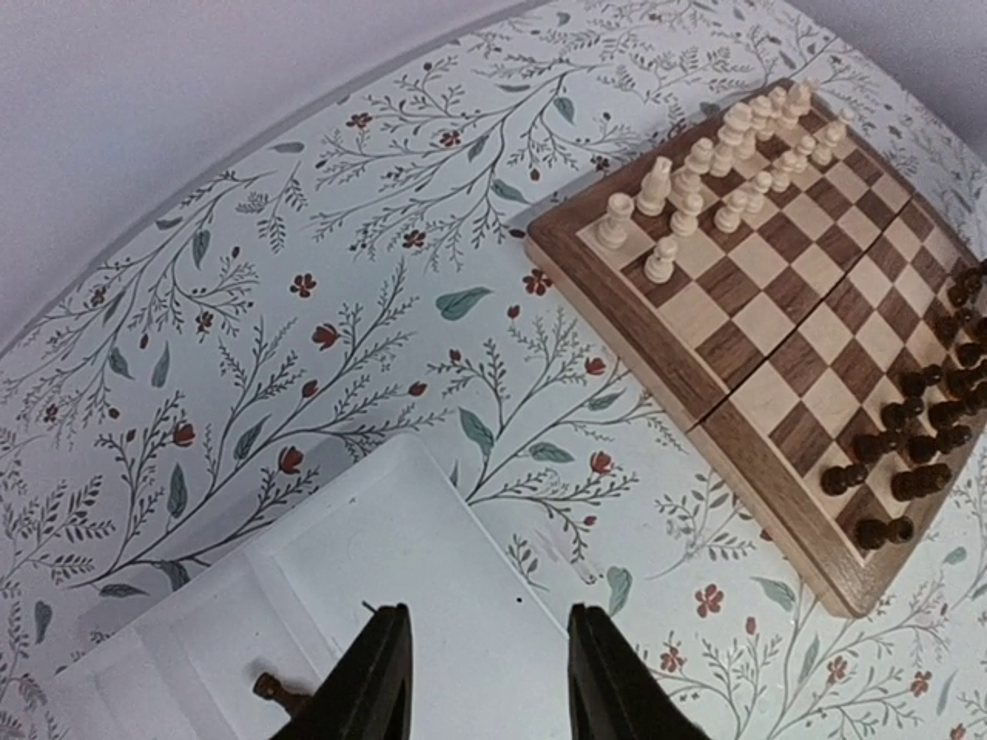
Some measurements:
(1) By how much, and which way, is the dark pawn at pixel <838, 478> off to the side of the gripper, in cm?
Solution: 17.2 cm to the right
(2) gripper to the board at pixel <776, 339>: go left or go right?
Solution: right
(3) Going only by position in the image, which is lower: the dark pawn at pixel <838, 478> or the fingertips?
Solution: the fingertips
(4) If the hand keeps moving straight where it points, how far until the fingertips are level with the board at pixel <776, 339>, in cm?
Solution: about 17.7 cm
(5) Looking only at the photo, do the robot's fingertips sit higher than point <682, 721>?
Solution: yes
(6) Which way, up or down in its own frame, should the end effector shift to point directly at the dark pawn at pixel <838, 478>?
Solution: down
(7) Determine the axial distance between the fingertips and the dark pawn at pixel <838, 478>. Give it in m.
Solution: about 0.110 m
